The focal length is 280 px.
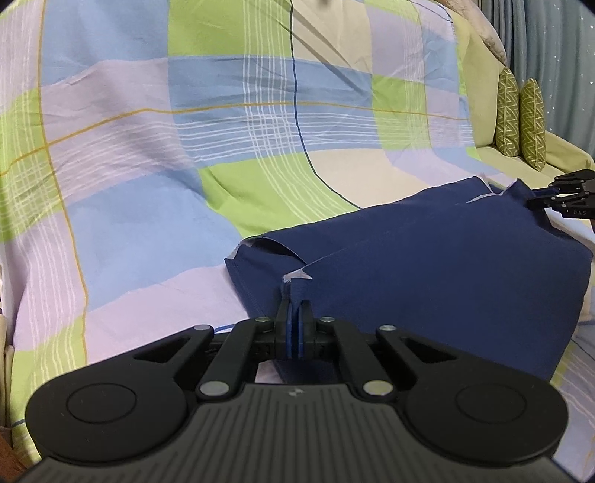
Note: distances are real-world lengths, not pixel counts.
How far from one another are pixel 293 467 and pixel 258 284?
160 millimetres

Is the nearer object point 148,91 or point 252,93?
point 148,91

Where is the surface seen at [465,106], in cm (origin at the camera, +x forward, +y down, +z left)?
(57.4, -35.5, -43.4)

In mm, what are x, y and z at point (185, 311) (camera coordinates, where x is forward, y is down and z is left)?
(194, 52, 85)

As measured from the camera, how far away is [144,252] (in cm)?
24.1

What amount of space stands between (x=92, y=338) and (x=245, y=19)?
380 millimetres

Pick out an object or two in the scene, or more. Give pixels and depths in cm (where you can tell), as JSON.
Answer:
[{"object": "grey-blue curtain", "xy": [558, 56]}, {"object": "checked sheet", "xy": [223, 149], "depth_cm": 31.5}]

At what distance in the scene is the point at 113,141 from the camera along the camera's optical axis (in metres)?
0.24

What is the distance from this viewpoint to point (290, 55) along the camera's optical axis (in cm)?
32.3

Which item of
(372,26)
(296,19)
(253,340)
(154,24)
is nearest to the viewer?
(253,340)

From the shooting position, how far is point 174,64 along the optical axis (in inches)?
9.60

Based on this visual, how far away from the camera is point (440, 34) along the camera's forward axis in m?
0.46

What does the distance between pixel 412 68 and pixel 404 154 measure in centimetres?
19.2

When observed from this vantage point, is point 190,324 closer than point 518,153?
Yes

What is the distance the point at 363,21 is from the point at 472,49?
0.46 meters

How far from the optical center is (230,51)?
0.28 meters

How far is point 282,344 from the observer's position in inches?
3.91

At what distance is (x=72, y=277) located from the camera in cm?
21.0
